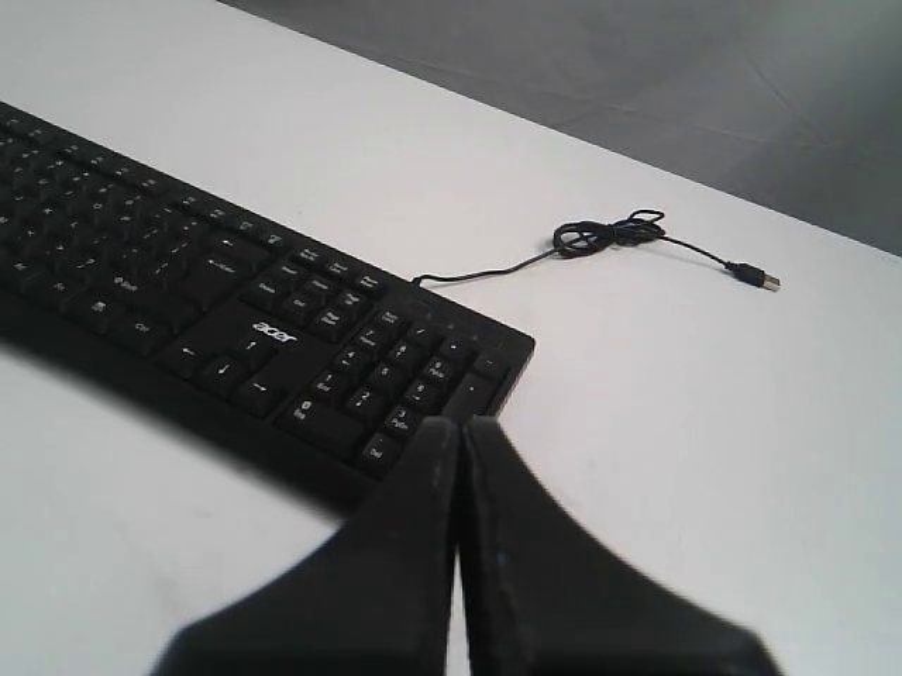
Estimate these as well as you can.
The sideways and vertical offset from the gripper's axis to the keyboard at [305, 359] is 6.7 centimeters to the left and 6.3 centimeters down.
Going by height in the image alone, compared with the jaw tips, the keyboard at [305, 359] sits higher.
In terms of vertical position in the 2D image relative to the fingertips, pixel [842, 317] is further up.
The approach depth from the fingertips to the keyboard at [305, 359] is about 19.9 centimeters.
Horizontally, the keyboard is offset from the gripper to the left.
